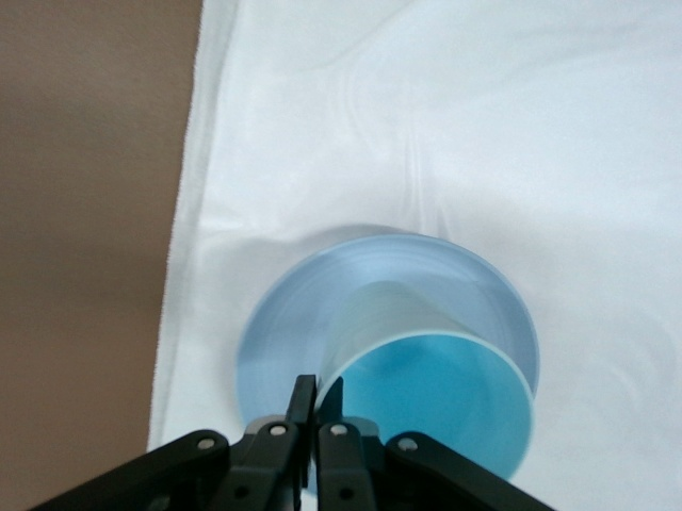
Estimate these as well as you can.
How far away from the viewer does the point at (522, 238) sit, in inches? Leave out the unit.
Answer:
10.6
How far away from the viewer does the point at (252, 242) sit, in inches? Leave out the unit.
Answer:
10.2
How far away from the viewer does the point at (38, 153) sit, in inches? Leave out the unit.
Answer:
9.5
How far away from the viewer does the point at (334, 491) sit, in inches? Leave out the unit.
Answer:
3.5
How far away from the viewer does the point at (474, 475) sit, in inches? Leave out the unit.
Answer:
3.9
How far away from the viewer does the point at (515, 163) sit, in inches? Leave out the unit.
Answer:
10.1
